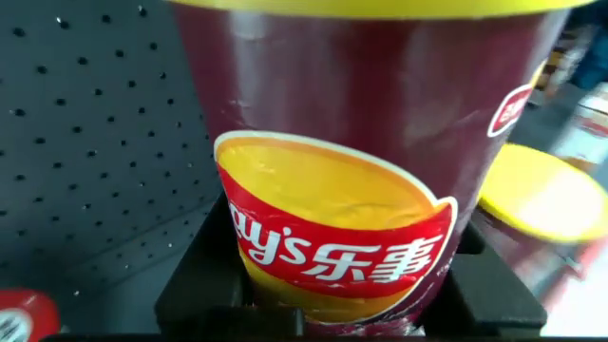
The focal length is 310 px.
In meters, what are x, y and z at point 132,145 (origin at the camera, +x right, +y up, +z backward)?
(-0.145, 0.021, -0.261)

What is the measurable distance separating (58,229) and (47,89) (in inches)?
4.89

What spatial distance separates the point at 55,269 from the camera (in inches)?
10.93

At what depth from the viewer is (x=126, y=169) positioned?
269mm

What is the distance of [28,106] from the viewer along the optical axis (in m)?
0.201

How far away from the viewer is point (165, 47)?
0.233 m

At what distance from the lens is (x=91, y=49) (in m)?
0.205

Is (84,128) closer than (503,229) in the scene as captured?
No

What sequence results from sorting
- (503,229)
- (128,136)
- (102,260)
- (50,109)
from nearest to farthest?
1. (503,229)
2. (50,109)
3. (128,136)
4. (102,260)

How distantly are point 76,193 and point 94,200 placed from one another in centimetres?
1.7

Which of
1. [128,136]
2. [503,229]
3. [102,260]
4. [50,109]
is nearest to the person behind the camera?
[503,229]

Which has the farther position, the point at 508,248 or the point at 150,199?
the point at 150,199

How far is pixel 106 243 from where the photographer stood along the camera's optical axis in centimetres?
29.7

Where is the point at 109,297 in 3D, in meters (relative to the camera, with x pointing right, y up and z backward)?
(-0.196, -0.127, -0.308)

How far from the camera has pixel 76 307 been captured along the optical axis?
0.969ft

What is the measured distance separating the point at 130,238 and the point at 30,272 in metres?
0.079

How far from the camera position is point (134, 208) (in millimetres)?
296

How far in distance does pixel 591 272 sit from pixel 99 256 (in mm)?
534

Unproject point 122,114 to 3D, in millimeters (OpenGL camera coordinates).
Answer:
(-143, 44, -241)

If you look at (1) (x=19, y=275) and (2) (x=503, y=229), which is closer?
(2) (x=503, y=229)

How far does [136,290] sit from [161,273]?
0.091ft

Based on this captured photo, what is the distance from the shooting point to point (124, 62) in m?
0.221

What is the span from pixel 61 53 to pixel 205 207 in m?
0.201
